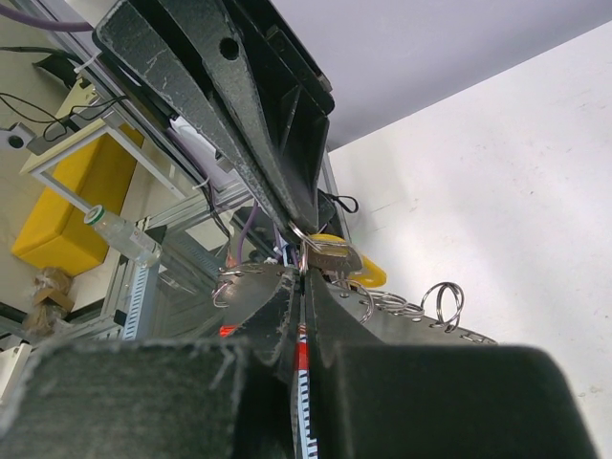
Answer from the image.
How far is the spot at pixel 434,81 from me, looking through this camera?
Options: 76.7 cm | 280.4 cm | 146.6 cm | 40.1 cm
76.7 cm
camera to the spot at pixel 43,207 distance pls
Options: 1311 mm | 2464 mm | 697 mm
2464 mm
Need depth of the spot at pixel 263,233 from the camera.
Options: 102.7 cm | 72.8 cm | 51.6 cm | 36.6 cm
72.8 cm
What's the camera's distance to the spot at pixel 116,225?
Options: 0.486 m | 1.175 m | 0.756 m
0.756 m
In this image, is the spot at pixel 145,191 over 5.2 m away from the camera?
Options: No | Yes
No
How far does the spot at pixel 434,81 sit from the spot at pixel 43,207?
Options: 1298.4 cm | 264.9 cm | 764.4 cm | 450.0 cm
264.9 cm
